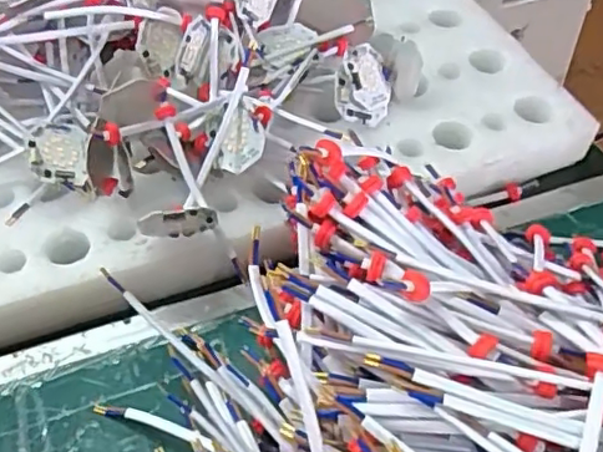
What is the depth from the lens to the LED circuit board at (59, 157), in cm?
45.9
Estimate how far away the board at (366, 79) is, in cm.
50.5
